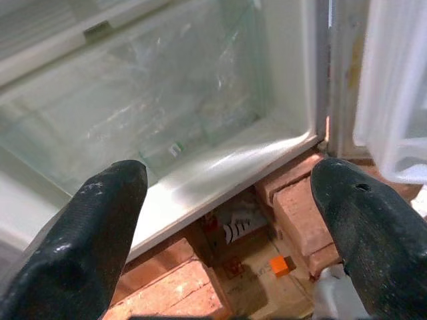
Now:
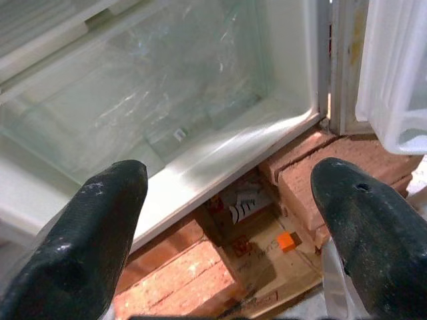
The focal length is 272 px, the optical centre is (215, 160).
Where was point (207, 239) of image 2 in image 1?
[197, 259]
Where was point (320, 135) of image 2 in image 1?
[318, 158]
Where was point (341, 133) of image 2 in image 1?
[338, 156]
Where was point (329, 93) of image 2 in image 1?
[327, 116]
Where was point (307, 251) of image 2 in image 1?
[301, 277]
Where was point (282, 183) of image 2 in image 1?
[277, 204]
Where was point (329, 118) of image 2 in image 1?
[327, 141]
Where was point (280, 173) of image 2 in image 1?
[275, 194]
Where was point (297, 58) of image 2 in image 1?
[296, 79]
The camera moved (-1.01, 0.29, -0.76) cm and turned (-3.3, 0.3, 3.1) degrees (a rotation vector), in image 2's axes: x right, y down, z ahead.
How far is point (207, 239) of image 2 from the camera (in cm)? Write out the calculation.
In image 1: (197, 259)
Lens distortion: small
With the camera's turn undone = (197, 259) rotated by (3.3, -0.3, -3.1) degrees = (201, 242)
Shift in x = 201 - 207 = -6 px, too small to triangulate
Depth by eye ~ 45.5 cm
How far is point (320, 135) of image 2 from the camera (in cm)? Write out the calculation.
In image 1: (318, 158)
Lens distortion: small
With the camera's turn undone = (318, 158) rotated by (3.3, -0.3, -3.1) degrees = (316, 137)
Shift in x = 316 - 320 = -4 px, too small to triangulate
Depth by eye ~ 43.5 cm
